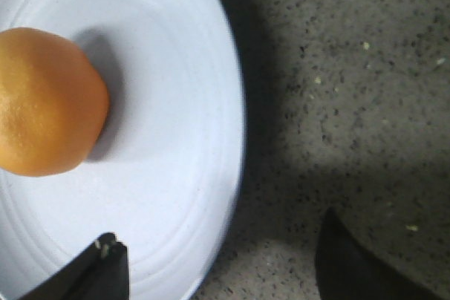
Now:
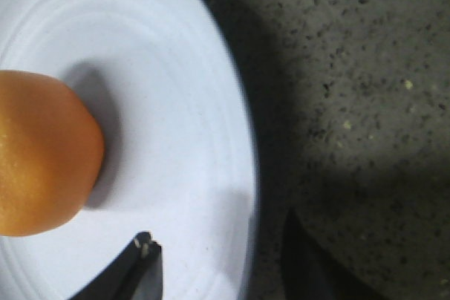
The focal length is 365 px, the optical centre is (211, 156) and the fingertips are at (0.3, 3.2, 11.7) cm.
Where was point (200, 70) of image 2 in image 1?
[198, 33]
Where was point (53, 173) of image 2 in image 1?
[67, 118]
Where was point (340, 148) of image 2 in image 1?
[312, 100]
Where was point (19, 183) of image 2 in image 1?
[38, 123]
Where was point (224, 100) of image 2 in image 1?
[218, 57]
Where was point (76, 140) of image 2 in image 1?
[87, 91]
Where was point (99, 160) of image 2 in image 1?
[105, 112]
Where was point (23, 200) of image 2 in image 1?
[40, 139]
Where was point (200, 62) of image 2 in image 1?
[198, 25]
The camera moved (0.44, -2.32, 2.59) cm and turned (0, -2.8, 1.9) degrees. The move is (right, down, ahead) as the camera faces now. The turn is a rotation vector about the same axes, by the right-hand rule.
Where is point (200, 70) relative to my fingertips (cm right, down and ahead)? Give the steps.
Same point in image 1: (198, 33)
Lens distortion: small
With the camera's turn undone = (198, 33) rotated by (0, 2.8, -1.9) degrees = (212, 33)
Disparity in y = 33 - 70 = -37 px
Pixels from centre = 33 - 156 = -123 px
Depth = (focal length * move down - pixels from centre * move ahead) / disparity = (365 * (-2.32) - (-123) * 2.59) / (-37) = (-846.8 - (-318.57)) / (-37) = -528.23 / (-37) = 14.3 cm
Right of the camera = (x - centre x) * depth / focal length = (200 - 211) * 14.3 / 365 = -0.4 cm
Down from the camera = (y - centre y) * depth / focal length = (70 - 156) * 14.3 / 365 = -3.4 cm
Offset = (right, down, depth) - fingertips = (-0.4, -3.4, 14.3) - (0.3, 3.2, 11.7) = (-0.7, -6.6, 2.6) cm
Between the fingers? no
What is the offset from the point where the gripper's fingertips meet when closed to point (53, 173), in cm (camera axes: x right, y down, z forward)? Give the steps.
Same point in image 1: (67, 118)
Lens distortion: small
With the camera's turn undone = (67, 118) rotated by (0, 2.8, -1.9) degrees = (86, 123)
Disparity in y = 123 - 173 = -50 px
Pixels from centre = 123 - 156 = -33 px
Depth = (focal length * move down - pixels from centre * move ahead) / disparity = (365 * (-2.32) - (-33) * 2.59) / (-50) = (-846.8 - (-85.47)) / (-50) = -761.33 / (-50) = 15.2 cm
Right of the camera = (x - centre x) * depth / focal length = (53 - 211) * 15.2 / 365 = -6.6 cm
Down from the camera = (y - centre y) * depth / focal length = (173 - 156) * 15.2 / 365 = 0.7 cm
Offset = (right, down, depth) - fingertips = (-6.6, 0.7, 15.2) - (0.3, 3.2, 11.7) = (-6.9, -2.5, 3.5) cm
Between the fingers? no
